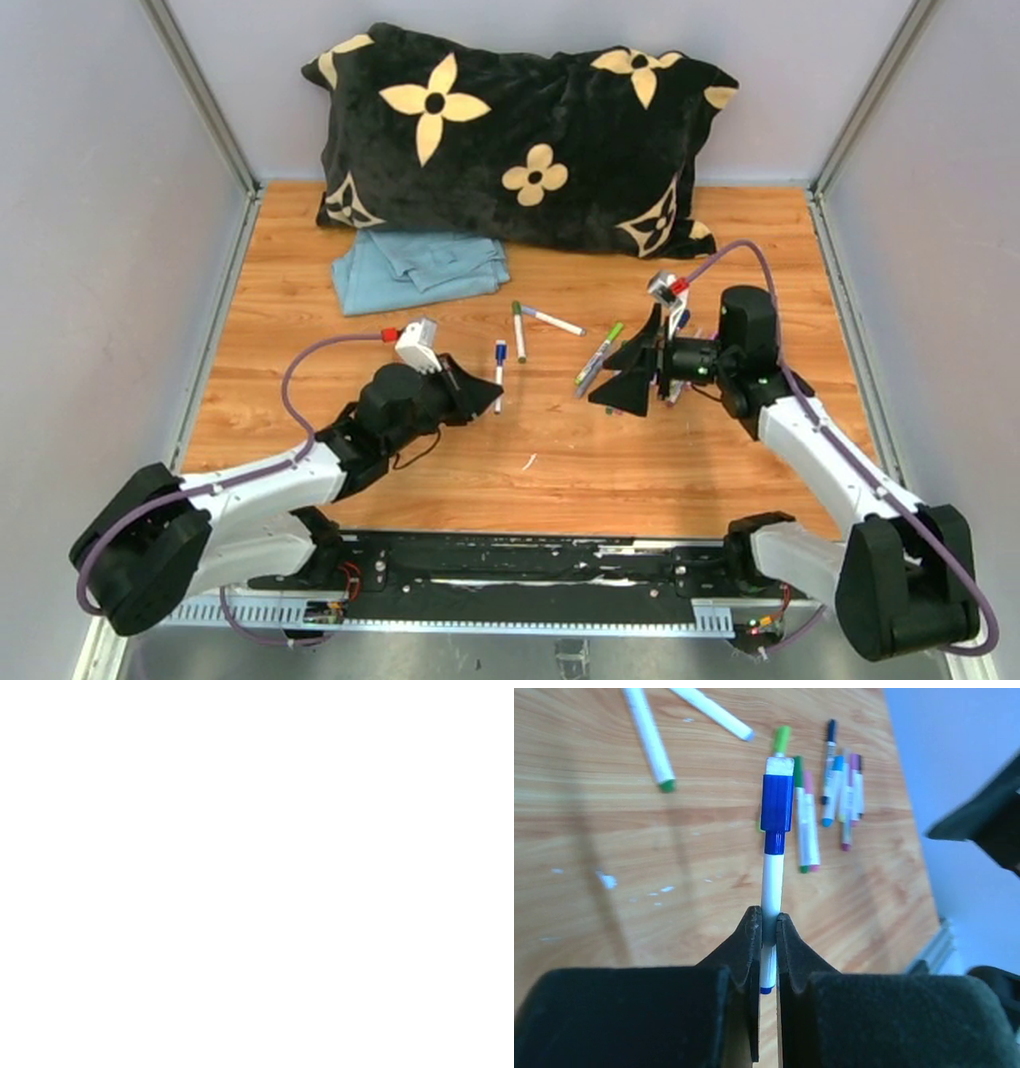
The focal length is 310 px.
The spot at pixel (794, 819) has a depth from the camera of 35.5 centimetres.
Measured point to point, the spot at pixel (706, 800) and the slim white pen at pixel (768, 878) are 16.0 centimetres apart.
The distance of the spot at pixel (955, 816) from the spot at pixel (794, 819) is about 17.0 centimetres.
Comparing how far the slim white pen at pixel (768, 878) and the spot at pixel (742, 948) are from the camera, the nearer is the spot at pixel (742, 948).
